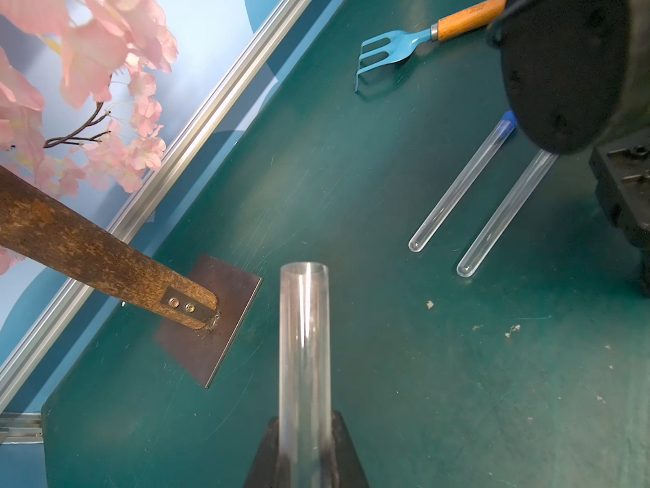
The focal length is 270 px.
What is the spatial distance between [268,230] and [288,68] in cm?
34.4

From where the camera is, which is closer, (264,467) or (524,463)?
(264,467)

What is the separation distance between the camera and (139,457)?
0.948 ft

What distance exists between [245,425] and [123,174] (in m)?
0.299

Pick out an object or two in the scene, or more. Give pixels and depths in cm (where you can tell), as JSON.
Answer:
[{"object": "clear tube", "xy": [304, 338]}, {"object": "green mat", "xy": [423, 380], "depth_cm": 22.2}]

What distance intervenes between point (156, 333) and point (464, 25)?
556mm

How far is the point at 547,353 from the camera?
0.665 feet

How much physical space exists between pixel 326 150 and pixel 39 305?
19.29 inches

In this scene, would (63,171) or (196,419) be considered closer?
(63,171)

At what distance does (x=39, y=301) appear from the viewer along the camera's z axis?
378 mm

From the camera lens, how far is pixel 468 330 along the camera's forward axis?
0.745ft

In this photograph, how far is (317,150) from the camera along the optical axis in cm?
40.3

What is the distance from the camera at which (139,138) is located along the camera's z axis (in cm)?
30.4

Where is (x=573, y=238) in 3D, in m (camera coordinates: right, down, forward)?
(0.191, -0.003, 0.230)

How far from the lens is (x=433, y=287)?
0.253 meters

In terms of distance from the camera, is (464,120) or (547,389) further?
(464,120)

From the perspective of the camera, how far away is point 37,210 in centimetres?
19.0

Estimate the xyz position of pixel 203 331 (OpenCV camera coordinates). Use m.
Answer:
(-0.158, 0.106, 0.334)
